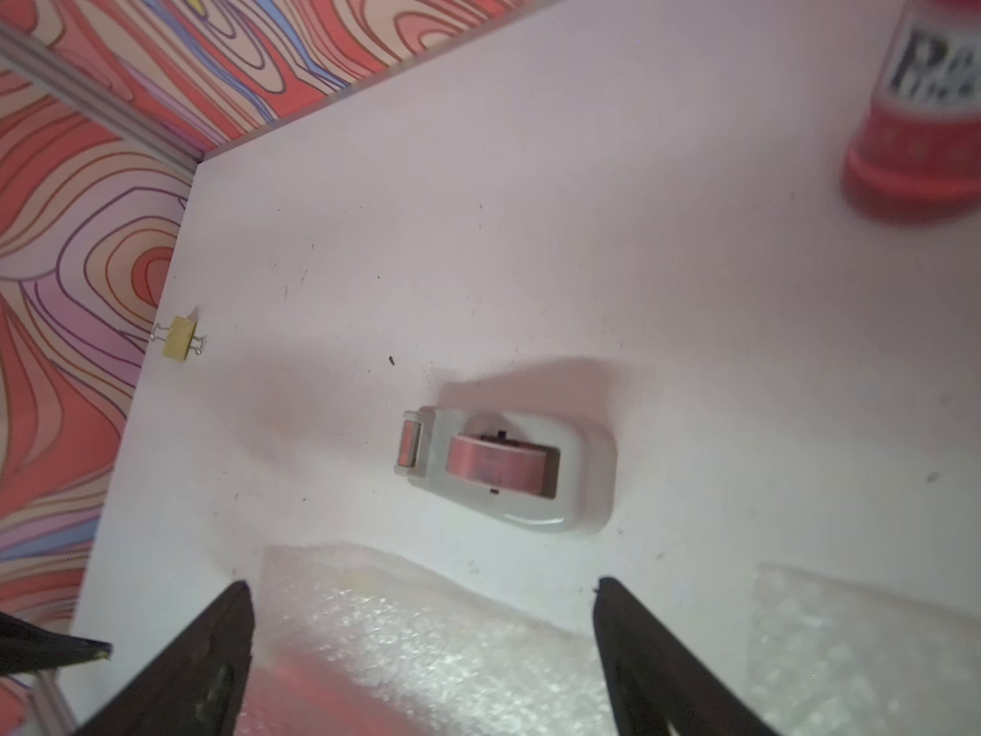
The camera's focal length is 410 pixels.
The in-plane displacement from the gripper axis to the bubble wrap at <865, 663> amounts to 17.0 cm to the right and 8.1 cm down.
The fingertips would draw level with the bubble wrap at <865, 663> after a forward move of 3.5 cm.
